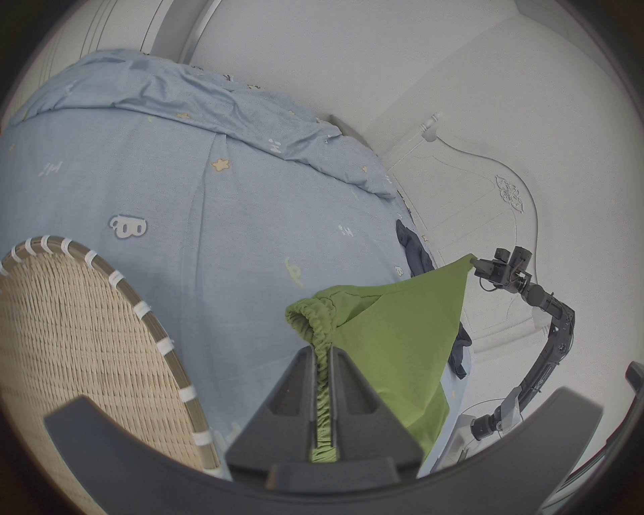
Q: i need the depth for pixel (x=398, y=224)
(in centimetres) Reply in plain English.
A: I'd say 71.0 cm.
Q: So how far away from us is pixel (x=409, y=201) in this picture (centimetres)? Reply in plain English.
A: I'd say 102.5 cm.
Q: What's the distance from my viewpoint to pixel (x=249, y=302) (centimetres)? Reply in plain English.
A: Close to 20.1 cm.
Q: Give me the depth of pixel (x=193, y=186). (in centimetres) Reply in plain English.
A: I'd estimate 21.6 cm.
